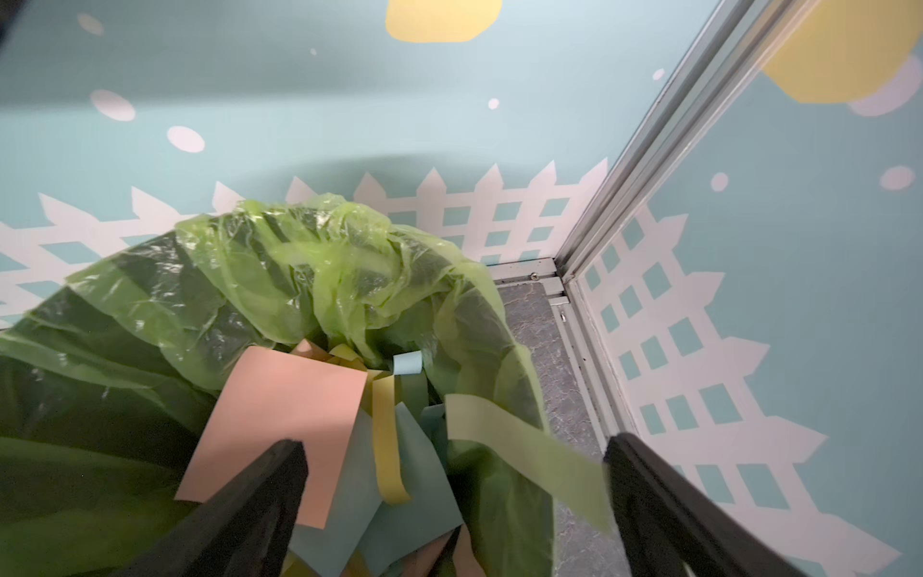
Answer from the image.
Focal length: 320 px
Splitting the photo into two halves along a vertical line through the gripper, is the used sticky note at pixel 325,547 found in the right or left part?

left

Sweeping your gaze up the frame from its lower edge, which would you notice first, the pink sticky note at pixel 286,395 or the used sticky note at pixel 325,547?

the used sticky note

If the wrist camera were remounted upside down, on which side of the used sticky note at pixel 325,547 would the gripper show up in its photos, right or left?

left

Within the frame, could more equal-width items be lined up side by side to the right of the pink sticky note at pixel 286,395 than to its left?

yes

